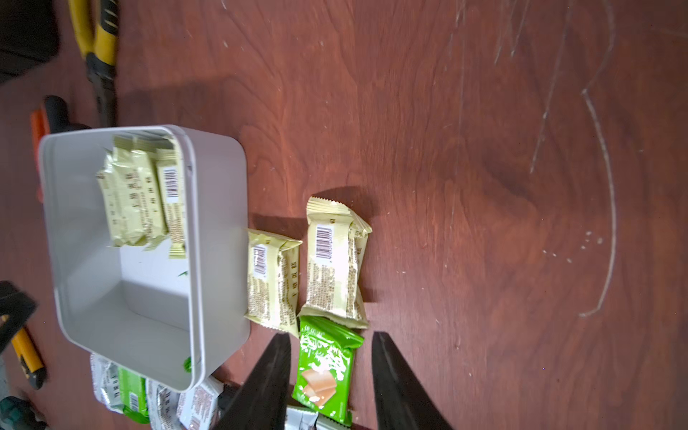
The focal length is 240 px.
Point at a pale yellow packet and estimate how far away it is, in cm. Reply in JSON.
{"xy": [273, 249], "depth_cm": 18.0}
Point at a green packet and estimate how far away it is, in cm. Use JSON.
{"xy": [330, 344], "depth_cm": 17.7}
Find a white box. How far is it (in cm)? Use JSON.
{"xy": [147, 317], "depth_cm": 27.3}
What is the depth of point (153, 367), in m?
0.201
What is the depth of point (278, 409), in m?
0.080
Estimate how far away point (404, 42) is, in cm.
14.9
